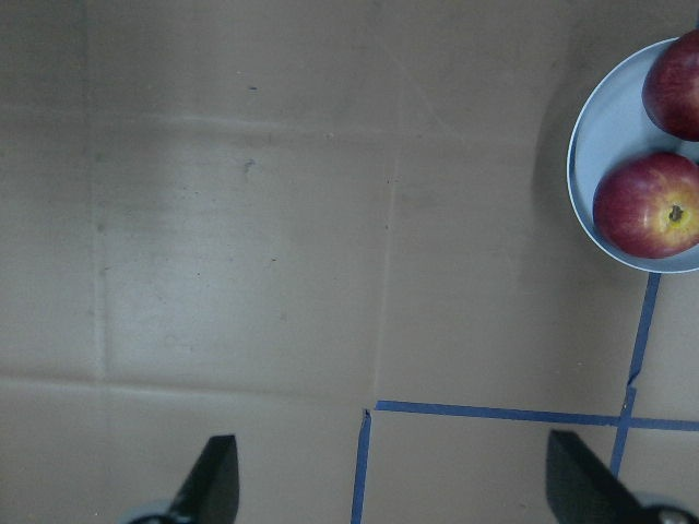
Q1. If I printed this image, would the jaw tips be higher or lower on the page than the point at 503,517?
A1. higher

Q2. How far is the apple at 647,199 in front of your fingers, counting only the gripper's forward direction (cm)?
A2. 20.6cm

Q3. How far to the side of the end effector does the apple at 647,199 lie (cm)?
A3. right: 19.3cm

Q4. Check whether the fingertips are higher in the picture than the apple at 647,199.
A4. no

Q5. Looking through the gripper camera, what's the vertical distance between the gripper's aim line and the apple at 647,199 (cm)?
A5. up: 8.2cm

